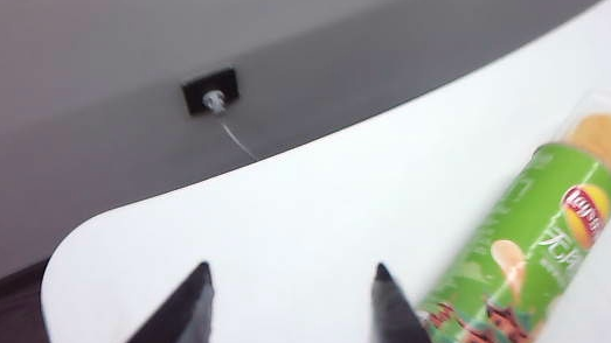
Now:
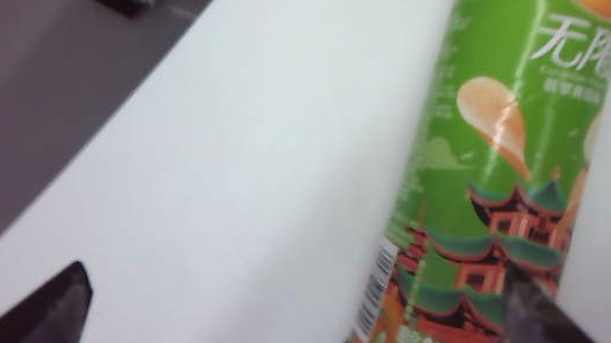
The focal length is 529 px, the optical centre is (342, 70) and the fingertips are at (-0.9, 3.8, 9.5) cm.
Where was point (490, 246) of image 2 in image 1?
[486, 329]
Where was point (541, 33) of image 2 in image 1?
[547, 234]
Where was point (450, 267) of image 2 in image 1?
[461, 331]
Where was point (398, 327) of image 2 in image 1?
out of view
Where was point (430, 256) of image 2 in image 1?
[451, 321]
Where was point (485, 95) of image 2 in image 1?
[508, 251]
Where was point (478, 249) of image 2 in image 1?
[480, 327]
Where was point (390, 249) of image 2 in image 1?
[422, 314]
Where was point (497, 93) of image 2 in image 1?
[515, 253]
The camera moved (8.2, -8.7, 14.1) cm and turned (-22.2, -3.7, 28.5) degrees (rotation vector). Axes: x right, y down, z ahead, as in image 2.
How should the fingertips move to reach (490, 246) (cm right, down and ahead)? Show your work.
In image 1: (486, 329)
Lens distortion: small
With the camera's turn undone = (486, 329) rotated by (22.2, 3.7, -28.5) degrees = (563, 17)
Parallax in y = 17 - 246 = -229 px
Pixels from centre = 17 - 70 = -53 px
Depth = (focal length * move down - pixels from centre * move ahead) / parallax = (529 * (-8.7) - (-53) * 14.1) / (-229) = (-4602.3 - (-747.3)) / (-229) = -3855 / (-229) = 16.8 cm
Right of the camera = (x - centre x) * depth / focal length = (490 - 342) * 16.8 / 529 = 4.7 cm
Down from the camera = (y - centre y) * depth / focal length = (246 - 70) * 16.8 / 529 = 5.6 cm
From the fingertips = (right, down, depth) - fingertips = (4.7, 5.6, 16.8) - (-0.9, 3.8, 9.5) = (5.6, 1.8, 7.3) cm
Would closing now pinch that exact spot? no
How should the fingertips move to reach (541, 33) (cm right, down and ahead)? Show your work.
In image 1: (547, 234)
Lens distortion: small
With the camera's turn undone = (547, 234) rotated by (22.2, 3.7, -28.5) degrees = (589, -94)
Parallax in y = -94 - 33 = -127 px
Pixels from centre = -94 - 70 = -164 px
Depth = (focal length * move down - pixels from centre * move ahead) / parallax = (529 * (-8.7) - (-164) * 14.1) / (-127) = (-4602.3 - (-2312.4)) / (-127) = -2289.9 / (-127) = 18.0 cm
Right of the camera = (x - centre x) * depth / focal length = (541 - 342) * 18.0 / 529 = 6.8 cm
Down from the camera = (y - centre y) * depth / focal length = (33 - 70) * 18.0 / 529 = -1.3 cm
From the fingertips = (right, down, depth) - fingertips = (6.8, -1.3, 18.0) - (-0.9, 3.8, 9.5) = (7.7, -5.1, 8.5) cm
Would closing now pinch that exact spot? no
